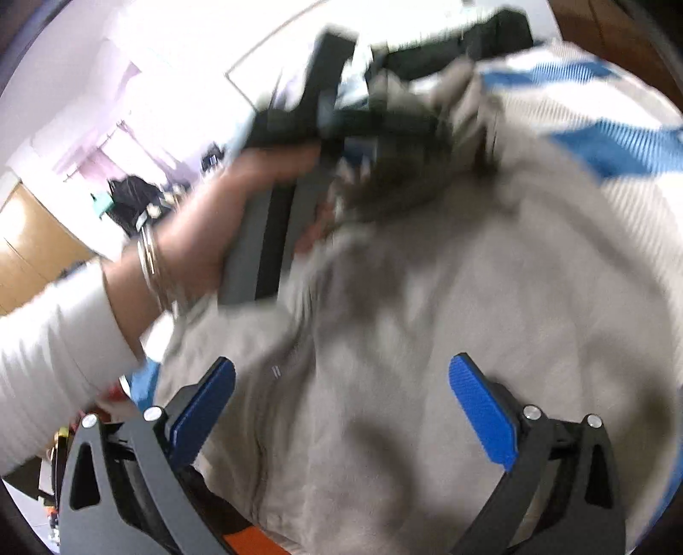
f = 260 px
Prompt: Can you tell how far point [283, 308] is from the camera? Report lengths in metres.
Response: 0.259 metres

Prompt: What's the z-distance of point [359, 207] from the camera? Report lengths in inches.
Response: 10.1 inches

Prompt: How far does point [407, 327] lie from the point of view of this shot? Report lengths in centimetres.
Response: 16.9 centimetres

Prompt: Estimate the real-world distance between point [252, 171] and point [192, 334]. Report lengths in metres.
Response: 0.300 metres

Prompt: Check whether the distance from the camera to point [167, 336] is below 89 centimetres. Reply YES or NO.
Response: YES

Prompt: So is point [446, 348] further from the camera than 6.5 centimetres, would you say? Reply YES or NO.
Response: YES

